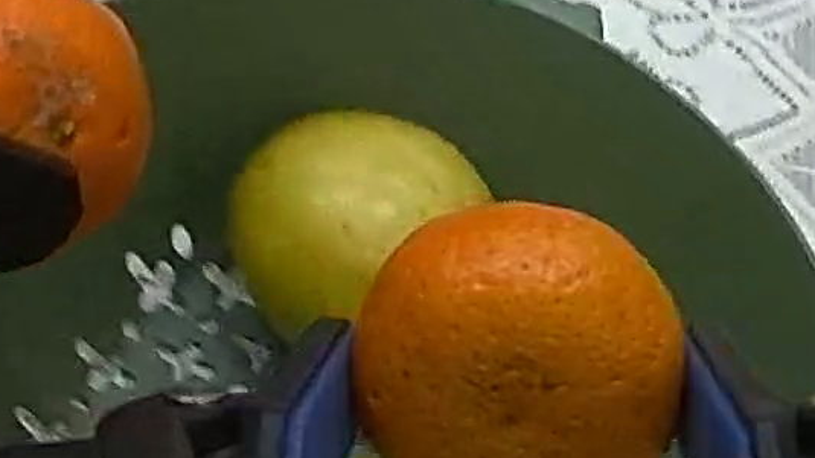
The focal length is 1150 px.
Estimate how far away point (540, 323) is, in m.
0.131
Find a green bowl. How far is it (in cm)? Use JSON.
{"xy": [550, 114], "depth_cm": 28.7}
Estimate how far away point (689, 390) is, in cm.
13.4
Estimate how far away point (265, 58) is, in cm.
27.7
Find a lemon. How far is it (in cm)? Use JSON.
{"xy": [329, 197], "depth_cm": 25.6}
